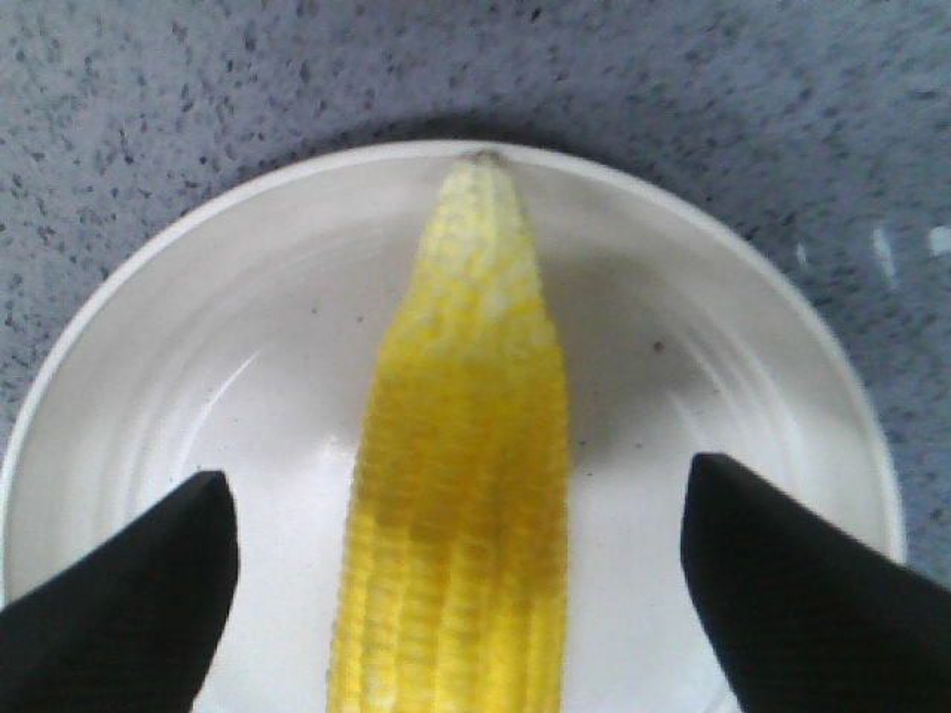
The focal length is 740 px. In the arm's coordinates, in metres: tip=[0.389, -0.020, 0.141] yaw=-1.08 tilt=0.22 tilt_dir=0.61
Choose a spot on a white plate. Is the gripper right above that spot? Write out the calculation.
White plate: pixel (223, 352)
Spot straight below the gripper: (463, 482)
Gap right in the picture ≈ -0.056 m
Gap up in the picture ≈ 0.015 m
Picture right, in the arm's axes = (cos(yaw), sin(yaw)) = (cos(-1.08), sin(-1.08)) = (0.471, -0.882)
Picture up, in the arm's axes = (-sin(yaw), cos(yaw)) = (0.882, 0.471)
Move = gap right * picture right + gap up * picture up = -0.056 * (0.471, -0.882) + 0.015 * (0.882, 0.471) = (-0.013, 0.056) m
New position = tip + move = (0.389, -0.020) + (-0.013, 0.056) = (0.376, 0.036) m
Length of the move = sqrt((-0.013)^2 + 0.056^2) = 0.057 m
Lined up (within 0.02 m)? 0.057 >= 0.02, so no
